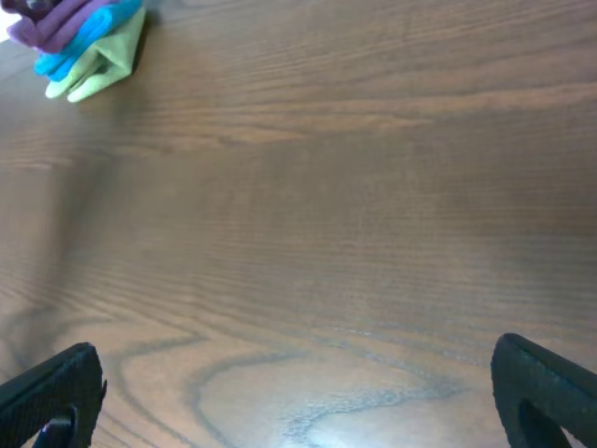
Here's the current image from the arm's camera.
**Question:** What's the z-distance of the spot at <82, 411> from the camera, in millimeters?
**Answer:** Approximately 88 mm.

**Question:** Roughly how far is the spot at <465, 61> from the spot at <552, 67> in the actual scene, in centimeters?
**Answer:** Just about 5.8 cm.

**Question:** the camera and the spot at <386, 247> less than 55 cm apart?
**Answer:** Yes

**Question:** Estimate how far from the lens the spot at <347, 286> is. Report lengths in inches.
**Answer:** It's roughly 11.2 in from the lens.

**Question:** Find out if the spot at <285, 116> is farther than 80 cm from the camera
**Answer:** No

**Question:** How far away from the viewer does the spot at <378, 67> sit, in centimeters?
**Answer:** I'd estimate 34.1 cm.

